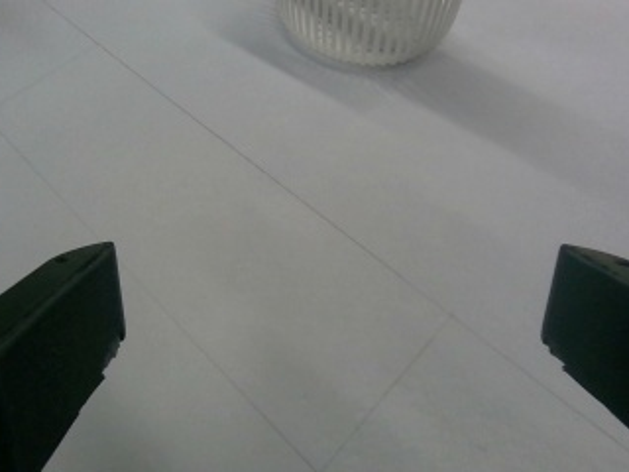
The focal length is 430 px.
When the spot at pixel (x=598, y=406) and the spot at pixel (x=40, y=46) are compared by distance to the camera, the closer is the spot at pixel (x=598, y=406).
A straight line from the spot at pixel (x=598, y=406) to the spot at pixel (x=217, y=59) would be 0.291 meters long.
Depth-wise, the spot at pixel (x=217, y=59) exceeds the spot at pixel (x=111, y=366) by 0.100 meters.
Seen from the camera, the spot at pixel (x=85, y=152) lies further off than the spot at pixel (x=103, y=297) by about 0.175 meters.
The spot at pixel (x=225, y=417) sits 0.184 meters from the camera.
